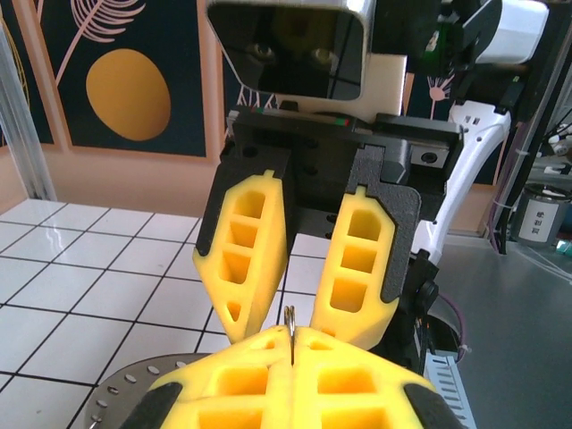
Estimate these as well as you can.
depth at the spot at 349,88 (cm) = 11.4
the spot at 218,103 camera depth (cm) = 70.0
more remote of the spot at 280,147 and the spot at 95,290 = spot at 95,290
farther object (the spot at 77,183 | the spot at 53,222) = spot at 77,183
